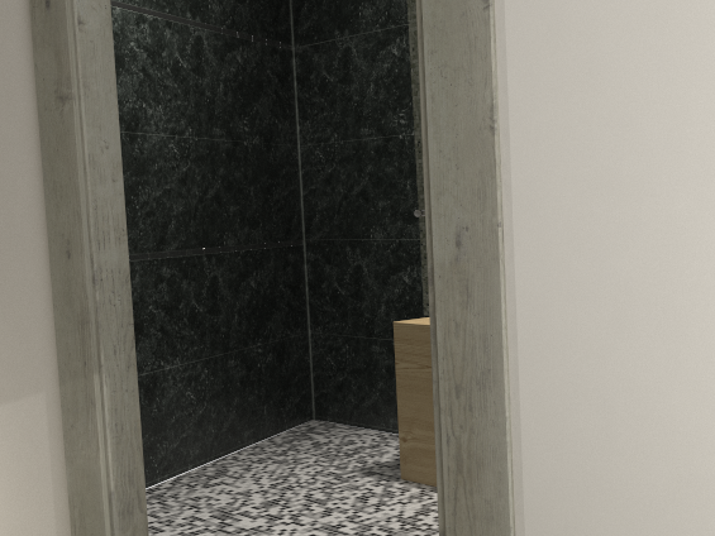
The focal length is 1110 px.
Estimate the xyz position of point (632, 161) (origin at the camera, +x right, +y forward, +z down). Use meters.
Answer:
(0.60, 2.38, -0.24)

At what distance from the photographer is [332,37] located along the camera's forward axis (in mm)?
6308

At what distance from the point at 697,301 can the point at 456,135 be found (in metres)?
0.68

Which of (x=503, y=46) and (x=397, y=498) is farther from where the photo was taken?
(x=397, y=498)

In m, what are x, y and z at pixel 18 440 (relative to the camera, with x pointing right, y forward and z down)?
(-1.02, 3.55, 0.53)

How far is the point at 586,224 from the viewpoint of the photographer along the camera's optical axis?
2.44 m

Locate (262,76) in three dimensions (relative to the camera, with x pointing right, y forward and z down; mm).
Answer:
(-504, 6288, -1052)

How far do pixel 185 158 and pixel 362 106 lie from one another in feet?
3.50

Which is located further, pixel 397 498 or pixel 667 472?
pixel 397 498

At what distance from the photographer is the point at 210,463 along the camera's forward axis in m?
5.71

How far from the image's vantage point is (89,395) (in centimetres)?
334

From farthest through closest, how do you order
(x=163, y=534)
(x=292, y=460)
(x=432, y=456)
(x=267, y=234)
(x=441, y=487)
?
(x=267, y=234), (x=292, y=460), (x=432, y=456), (x=163, y=534), (x=441, y=487)

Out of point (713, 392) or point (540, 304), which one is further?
point (540, 304)

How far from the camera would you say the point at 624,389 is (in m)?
2.42

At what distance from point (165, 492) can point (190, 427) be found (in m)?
0.48

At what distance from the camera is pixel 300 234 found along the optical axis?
6.63 m

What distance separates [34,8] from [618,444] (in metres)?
2.07

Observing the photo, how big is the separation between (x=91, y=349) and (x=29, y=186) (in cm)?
52

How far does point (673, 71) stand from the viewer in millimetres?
2332

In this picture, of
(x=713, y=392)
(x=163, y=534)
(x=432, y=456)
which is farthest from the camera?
(x=432, y=456)

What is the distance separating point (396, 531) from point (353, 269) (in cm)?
229

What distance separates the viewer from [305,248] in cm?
666

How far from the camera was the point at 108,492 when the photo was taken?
11.0 ft
